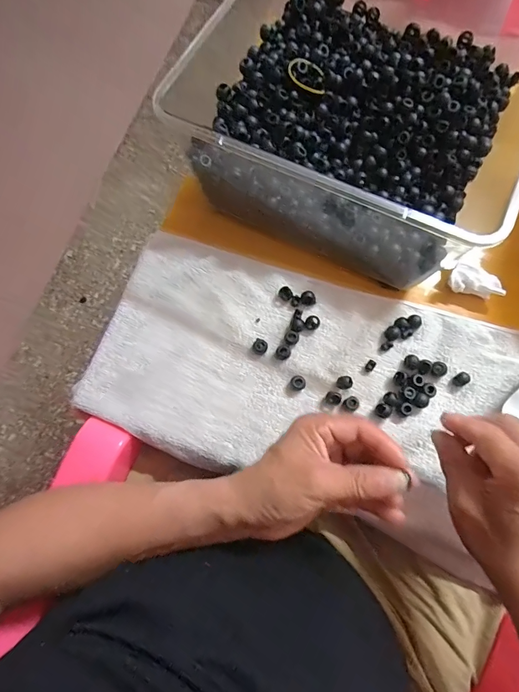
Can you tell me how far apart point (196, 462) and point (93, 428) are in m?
0.11

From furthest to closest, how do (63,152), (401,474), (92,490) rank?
(63,152) → (92,490) → (401,474)

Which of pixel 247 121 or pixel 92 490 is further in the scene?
pixel 247 121

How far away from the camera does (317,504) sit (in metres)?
0.26

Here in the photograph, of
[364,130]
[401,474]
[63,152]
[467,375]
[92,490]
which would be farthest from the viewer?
[63,152]

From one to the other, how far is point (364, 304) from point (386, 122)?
0.20 meters

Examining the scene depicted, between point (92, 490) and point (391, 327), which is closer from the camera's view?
point (92, 490)

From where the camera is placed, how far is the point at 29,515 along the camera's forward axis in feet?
0.96

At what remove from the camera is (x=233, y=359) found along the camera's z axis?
39.4 cm

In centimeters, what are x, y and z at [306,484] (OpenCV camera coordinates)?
(3.3, 9.6, 26.1)

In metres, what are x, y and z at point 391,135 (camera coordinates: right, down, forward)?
(0.144, -0.229, 0.409)

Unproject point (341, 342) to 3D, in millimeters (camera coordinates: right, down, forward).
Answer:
(87, -3, 396)

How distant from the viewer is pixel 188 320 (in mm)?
403

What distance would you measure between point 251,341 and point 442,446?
0.663ft

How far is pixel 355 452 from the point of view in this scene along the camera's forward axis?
0.990 ft

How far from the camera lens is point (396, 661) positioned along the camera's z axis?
336 millimetres

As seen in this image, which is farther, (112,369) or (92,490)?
(112,369)

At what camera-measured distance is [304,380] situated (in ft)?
1.26

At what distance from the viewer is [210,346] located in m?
0.40

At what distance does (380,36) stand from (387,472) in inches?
18.30

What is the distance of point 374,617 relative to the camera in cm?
34.8

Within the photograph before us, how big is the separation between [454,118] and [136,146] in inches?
38.23

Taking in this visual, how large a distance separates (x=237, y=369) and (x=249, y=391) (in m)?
0.03
